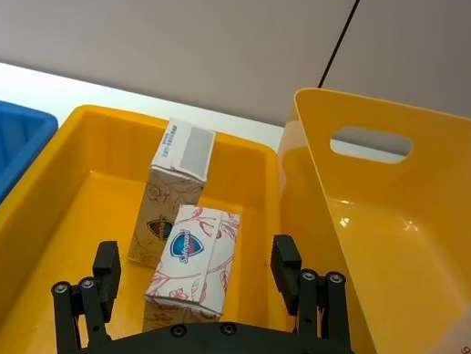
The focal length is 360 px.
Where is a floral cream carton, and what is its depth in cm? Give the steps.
Location: (170, 171)
Edges: (146, 187), (195, 203)
Size in the image = sqrt((195 - 146)^2 + (203 - 187)^2) = 52 px
Real size: about 3.2 cm
Distance from the camera = focal length * real size / size in the image = 360 * 3.2 / 52 = 22.2 cm
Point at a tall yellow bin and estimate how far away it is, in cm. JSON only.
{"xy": [391, 224], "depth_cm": 36.9}
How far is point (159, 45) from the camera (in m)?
0.416
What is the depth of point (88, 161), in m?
0.329
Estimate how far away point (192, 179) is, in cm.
21.4
